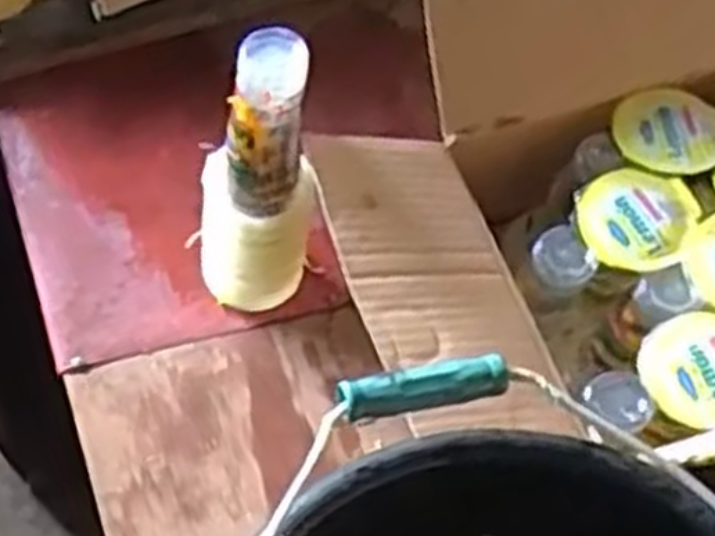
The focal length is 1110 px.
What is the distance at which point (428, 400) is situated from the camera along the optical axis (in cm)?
50.9

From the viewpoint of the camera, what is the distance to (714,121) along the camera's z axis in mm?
774

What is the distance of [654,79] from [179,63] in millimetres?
363

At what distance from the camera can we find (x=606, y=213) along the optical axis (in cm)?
73.0

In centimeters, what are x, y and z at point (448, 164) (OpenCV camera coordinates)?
(5.5, -6.4, 72.1)

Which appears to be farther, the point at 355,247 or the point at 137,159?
the point at 137,159

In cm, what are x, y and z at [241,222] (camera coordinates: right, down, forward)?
(-7.6, -2.9, 72.0)

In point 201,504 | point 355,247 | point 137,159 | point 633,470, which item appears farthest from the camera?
point 137,159

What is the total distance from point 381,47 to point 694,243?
1.049 feet

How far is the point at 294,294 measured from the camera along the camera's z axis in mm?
820

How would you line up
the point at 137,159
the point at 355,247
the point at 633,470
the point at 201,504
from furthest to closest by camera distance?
the point at 137,159, the point at 201,504, the point at 355,247, the point at 633,470

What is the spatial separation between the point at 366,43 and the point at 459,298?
0.341m

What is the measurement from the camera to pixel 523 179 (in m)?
0.805

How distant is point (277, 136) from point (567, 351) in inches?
11.03

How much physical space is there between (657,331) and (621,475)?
0.182 meters

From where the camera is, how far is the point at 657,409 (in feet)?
2.208

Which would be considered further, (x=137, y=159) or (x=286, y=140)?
(x=137, y=159)

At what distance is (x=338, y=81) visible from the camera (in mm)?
921

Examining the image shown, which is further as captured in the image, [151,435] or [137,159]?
[137,159]

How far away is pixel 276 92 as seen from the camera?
0.661m

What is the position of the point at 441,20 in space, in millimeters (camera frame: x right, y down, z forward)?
(51, -159, 748)

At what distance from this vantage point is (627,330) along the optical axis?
732 mm

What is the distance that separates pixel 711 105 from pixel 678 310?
151mm
